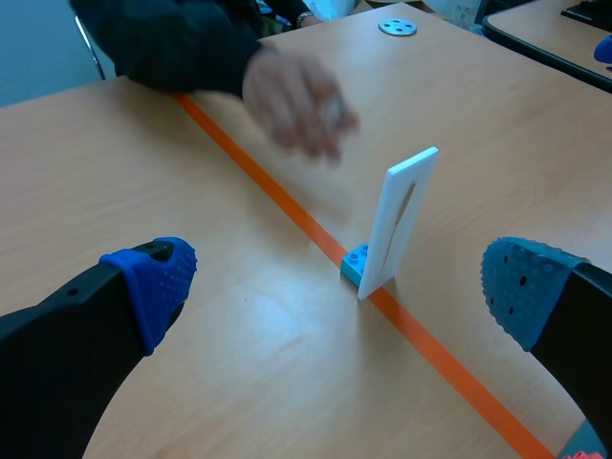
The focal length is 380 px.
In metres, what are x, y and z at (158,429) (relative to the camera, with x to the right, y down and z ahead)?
(-0.106, 0.136, 0.263)

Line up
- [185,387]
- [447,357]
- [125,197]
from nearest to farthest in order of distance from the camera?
[185,387] < [447,357] < [125,197]

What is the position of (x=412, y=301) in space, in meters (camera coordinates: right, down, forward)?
(0.092, 0.058, 0.336)

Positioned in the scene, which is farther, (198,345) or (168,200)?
(168,200)

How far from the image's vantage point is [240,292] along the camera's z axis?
33.4cm

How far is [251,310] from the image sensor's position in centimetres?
32.4

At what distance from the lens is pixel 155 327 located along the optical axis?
9.6cm

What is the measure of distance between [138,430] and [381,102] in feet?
1.56

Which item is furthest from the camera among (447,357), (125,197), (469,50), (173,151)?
(469,50)

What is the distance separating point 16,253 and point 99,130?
18.8 cm

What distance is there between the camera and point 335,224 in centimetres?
38.8

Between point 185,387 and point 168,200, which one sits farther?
point 168,200

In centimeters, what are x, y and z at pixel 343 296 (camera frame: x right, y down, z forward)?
(3.1, 5.4, 33.6)

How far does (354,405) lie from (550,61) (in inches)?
28.14

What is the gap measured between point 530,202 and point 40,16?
3.142ft

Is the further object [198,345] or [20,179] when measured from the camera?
[20,179]

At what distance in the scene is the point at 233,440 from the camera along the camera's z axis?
0.26 m

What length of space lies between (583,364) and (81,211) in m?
0.42

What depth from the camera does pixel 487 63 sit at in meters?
0.62

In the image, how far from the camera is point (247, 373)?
11.42 inches

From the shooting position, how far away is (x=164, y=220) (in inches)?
14.93

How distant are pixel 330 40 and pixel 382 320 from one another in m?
0.52

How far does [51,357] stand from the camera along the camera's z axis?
0.217 ft
